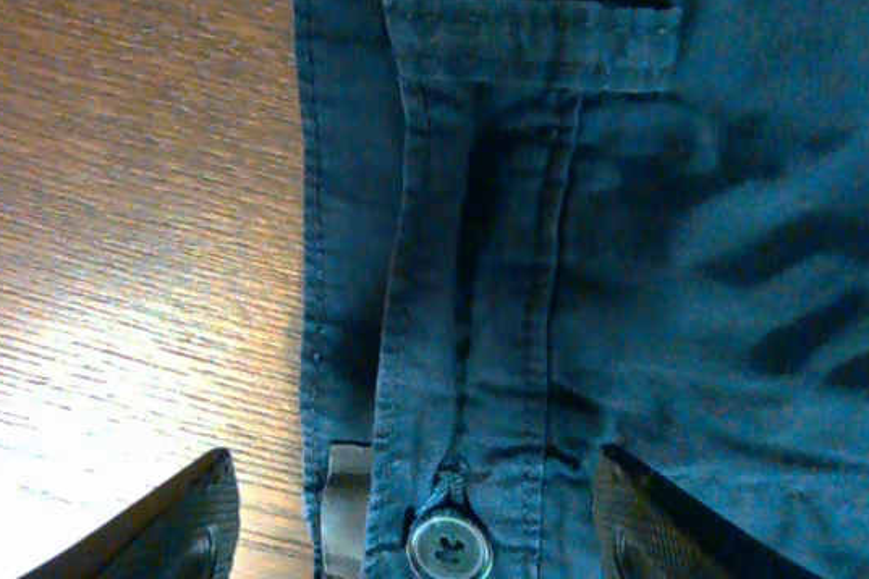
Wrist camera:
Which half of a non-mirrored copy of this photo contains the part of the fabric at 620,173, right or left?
Right.
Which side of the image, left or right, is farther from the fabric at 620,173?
Left.
